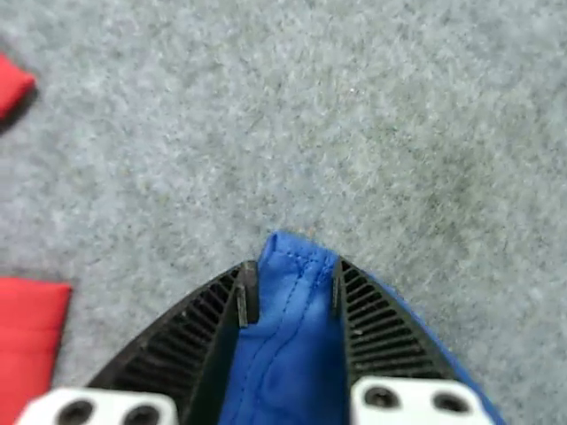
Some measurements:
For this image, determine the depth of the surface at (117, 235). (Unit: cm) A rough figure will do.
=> 12 centimeters
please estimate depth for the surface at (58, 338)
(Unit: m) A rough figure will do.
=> 0.11 meters
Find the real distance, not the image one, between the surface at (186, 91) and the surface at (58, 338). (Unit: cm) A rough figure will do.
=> 8 centimeters
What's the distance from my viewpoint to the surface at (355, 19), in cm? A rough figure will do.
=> 13 centimeters
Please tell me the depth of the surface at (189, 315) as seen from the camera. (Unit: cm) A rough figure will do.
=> 10 centimeters
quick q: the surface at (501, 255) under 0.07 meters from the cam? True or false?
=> false
